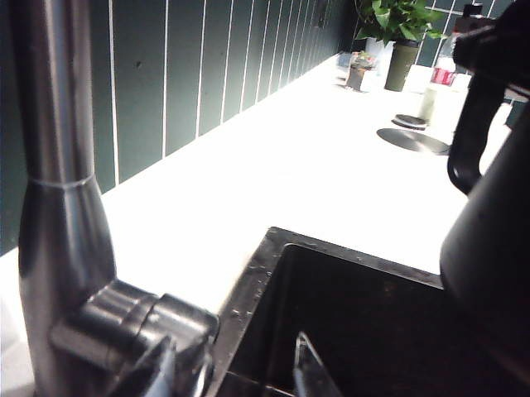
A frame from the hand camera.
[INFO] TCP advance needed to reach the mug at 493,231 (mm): 43
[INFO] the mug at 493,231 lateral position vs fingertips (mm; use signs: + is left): -84
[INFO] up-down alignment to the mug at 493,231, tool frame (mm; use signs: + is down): -8
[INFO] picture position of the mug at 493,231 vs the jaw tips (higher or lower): higher
